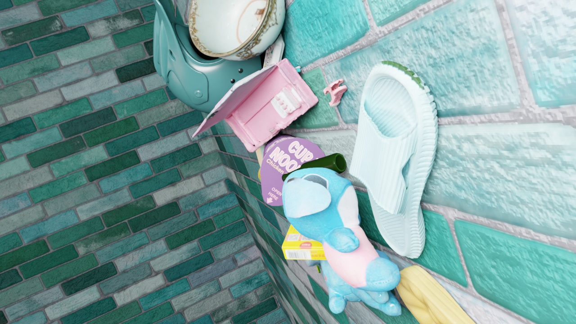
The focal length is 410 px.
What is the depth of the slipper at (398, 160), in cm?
46.7
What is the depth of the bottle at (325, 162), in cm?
67.9
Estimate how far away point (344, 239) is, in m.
0.512
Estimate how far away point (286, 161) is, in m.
0.724
